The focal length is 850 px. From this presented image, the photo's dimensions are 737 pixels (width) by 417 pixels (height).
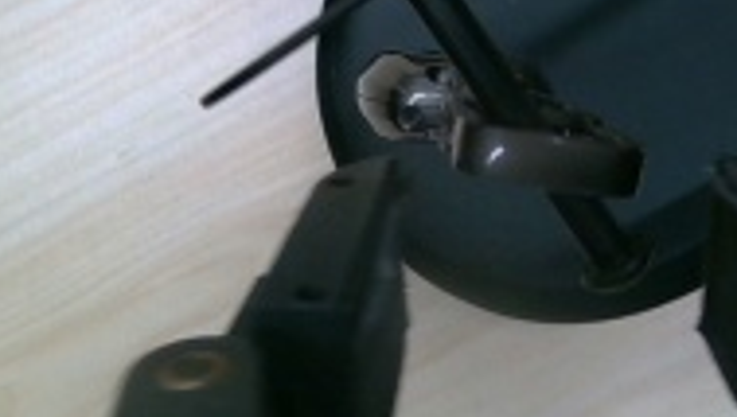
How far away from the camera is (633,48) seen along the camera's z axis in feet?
0.85

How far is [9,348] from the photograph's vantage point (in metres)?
0.30

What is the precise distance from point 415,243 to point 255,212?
5.3 centimetres

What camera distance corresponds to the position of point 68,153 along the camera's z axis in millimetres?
281

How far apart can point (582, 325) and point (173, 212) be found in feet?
0.46

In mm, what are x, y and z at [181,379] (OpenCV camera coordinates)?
(-15, 14, 71)

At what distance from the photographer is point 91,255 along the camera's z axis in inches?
11.37

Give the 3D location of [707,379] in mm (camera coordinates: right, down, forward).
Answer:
(119, 60, 286)

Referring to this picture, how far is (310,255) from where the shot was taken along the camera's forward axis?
84 millimetres

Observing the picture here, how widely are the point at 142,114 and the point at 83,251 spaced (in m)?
0.05

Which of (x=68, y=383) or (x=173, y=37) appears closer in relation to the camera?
(x=173, y=37)

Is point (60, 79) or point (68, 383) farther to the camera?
point (68, 383)

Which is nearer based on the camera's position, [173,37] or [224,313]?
[173,37]

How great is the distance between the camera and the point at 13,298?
0.29 m

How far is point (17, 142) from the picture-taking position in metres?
0.28

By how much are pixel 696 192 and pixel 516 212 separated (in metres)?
0.06

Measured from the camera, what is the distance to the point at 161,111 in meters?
0.28
